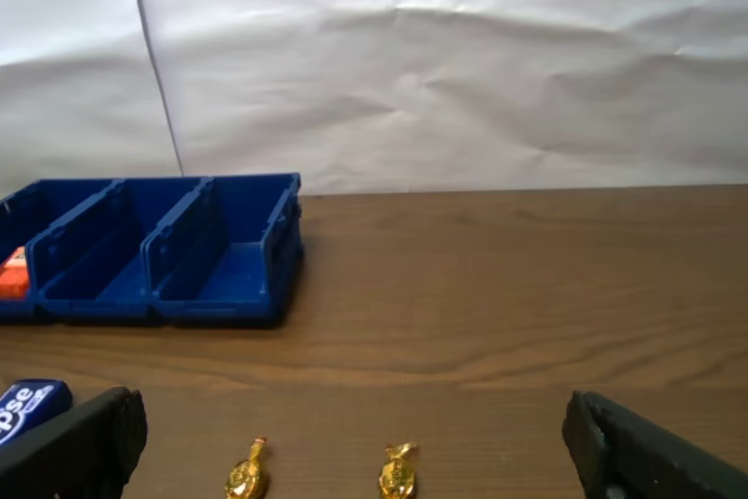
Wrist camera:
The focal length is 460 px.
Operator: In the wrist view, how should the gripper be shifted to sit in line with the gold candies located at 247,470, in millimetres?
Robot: left by 66 and down by 157
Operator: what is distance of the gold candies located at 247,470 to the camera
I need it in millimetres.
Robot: 257
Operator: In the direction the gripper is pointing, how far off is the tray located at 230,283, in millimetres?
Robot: 298
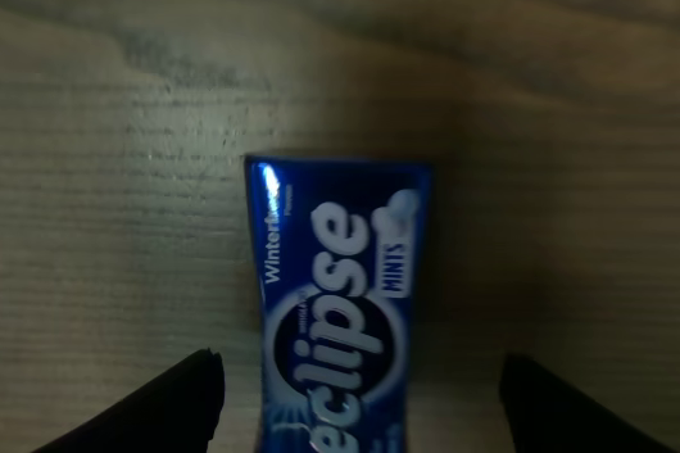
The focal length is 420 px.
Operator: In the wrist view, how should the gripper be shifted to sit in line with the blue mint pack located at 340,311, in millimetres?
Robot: left by 6 and up by 16
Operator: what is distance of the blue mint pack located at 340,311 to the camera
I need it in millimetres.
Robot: 90
